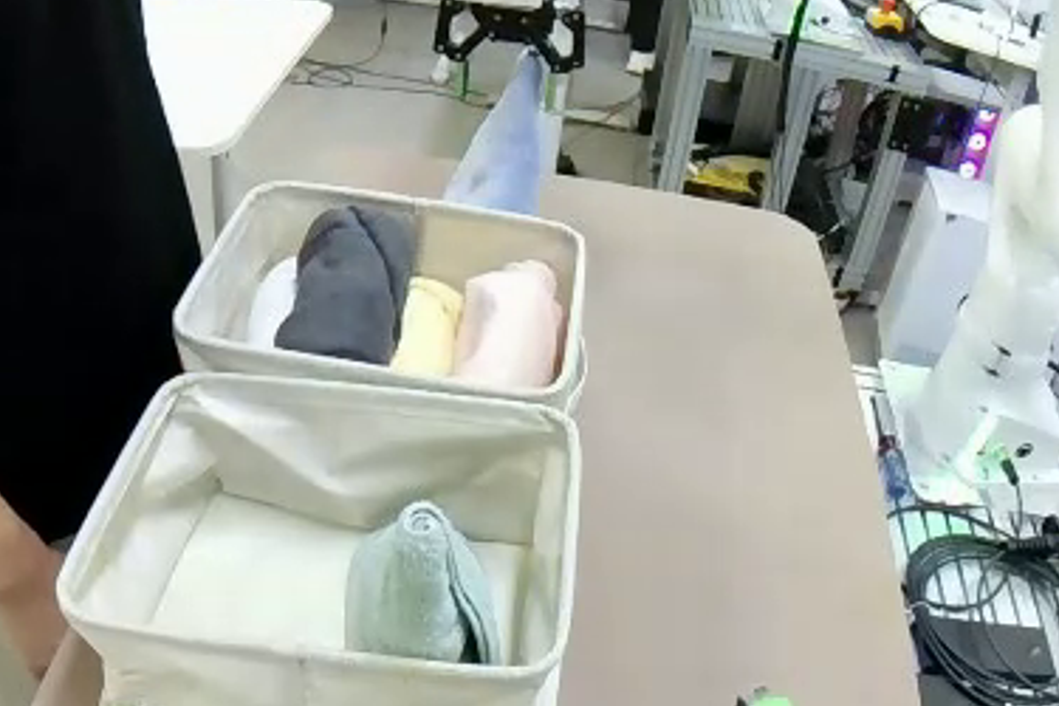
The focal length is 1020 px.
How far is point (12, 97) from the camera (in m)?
0.569
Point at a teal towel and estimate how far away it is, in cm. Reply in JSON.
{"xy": [416, 597], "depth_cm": 51.7}
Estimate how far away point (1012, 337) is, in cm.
91.9
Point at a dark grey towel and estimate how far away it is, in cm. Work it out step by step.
Position in the image: (360, 249)
Edge pixels: (299, 273), (404, 296)
Size in the image = sqrt((404 - 299)**2 + (296 - 273)**2) = 107 px
Actual size ~ 8.2 cm
Depth = focal length * actual size / size in the image = 1020 * 8.2 / 107 = 78.2 cm
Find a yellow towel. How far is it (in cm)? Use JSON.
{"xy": [436, 306], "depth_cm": 83.0}
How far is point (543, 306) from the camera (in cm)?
79.0
